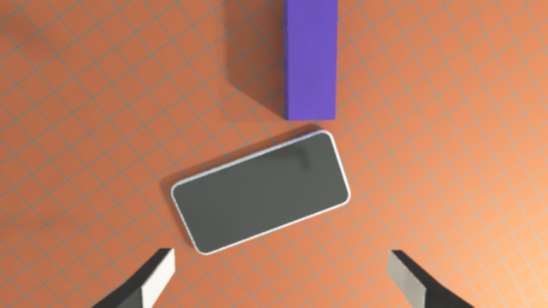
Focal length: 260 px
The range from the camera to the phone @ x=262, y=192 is 24 cm.
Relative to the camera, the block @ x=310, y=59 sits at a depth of 19 cm.
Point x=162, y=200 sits 24 cm from the camera.
